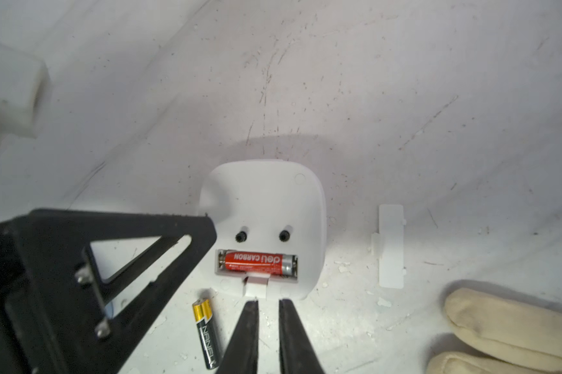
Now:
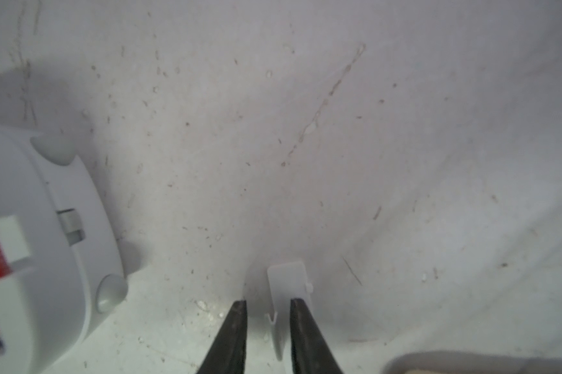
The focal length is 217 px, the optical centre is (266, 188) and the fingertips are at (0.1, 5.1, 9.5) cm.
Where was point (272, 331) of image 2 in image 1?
[374, 245]
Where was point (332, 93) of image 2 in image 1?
[435, 116]
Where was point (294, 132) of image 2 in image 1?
[409, 133]
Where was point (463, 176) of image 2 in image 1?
[511, 174]
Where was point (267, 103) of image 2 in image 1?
[396, 115]
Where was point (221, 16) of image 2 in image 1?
[379, 70]
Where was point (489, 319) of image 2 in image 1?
[523, 267]
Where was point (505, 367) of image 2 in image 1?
[534, 302]
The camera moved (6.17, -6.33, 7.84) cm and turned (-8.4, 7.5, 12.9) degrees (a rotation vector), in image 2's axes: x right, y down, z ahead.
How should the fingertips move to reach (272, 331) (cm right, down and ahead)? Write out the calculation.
Same point in image 1: (374, 245)
Lens distortion: small
Corrected for the turn = (374, 245) rotated by (8.4, -7.5, -12.9) degrees = (345, 190)
Shift in y = 190 - 331 = -141 px
Pixels from centre = 190 - 188 = 2 px
Depth = (focal length × move down - pixels from centre × move ahead) / shift = (217 × (-6.33) - 2 × 7.84) / (-141) = (-1373.61 - 15.68) / (-141) = -1389.29 / (-141) = 9.9 cm
Right of the camera ≈ 0.3 cm
Down from the camera ≈ 6.1 cm
From the fingertips = (right, down, depth) - fingertips = (0.3, 6.1, 9.9) - (0.1, 5.1, 9.5) = (0.2, 1.0, 0.4) cm
Would closing now pinch that exact spot? maybe
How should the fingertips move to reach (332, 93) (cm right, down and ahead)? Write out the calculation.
Same point in image 1: (435, 116)
Lens distortion: small
Corrected for the turn = (435, 116) rotated by (8.4, -7.5, -12.9) degrees = (381, 53)
Shift in x = 381 - 332 = 49 px
Pixels from centre = 381 - 266 = 115 px
Depth = (focal length × move right - pixels from centre × move ahead) / shift = (217 × 6.17 - 115 × 7.84) / 49 = (1338.89 - 901.6) / 49 = 437.29 / 49 = 8.9 cm
Right of the camera ≈ 2.7 cm
Down from the camera ≈ -3.7 cm
From the fingertips = (right, down, depth) - fingertips = (2.7, -3.7, 8.9) - (0.1, 5.1, 9.5) = (2.6, -8.8, -0.6) cm
Would closing now pinch that exact spot? no
